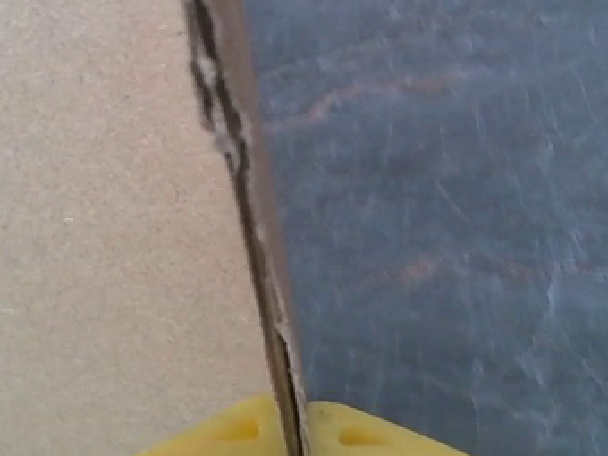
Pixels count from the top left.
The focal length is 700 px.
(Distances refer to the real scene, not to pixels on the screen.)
Prompt: need distance pixel <599, 378> to pixel <476, 270>
Response: 2.6 inches.

Prompt: need distance pixel <465, 265> to pixel <478, 20>
Response: 5.2 inches.

Prompt: need distance pixel <421, 140> to pixel <537, 317>
Response: 4.1 inches.

Prompt: In this picture, how far from the camera is pixel <537, 317>?
Response: 11.5 inches.

